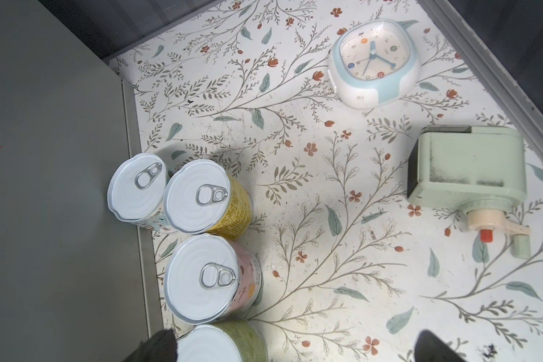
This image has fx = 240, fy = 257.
whats the distance gripper tips -> the clock
A: 303mm
B: 145mm
C: 69mm
D: 33mm

A

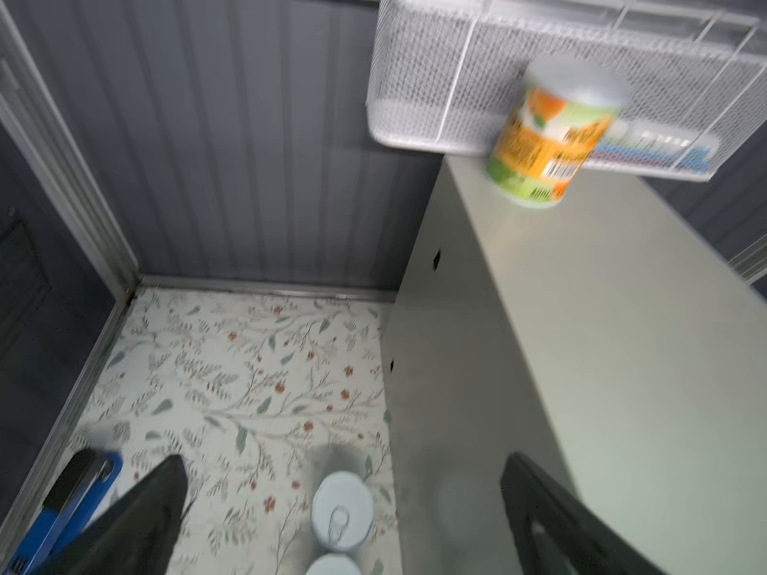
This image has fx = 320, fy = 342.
whats the distance gripper tips -> the can near (575, 97)
A: 384mm
B: 548mm
C: 269mm
D: 782mm

C

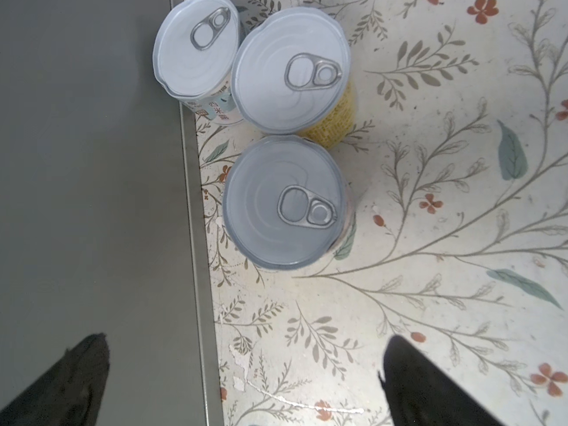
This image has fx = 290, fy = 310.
whats the distance gripper tips -> the teal-white can near (201, 30)
A: 100mm
B: 197mm
C: 388mm
D: 51mm

B

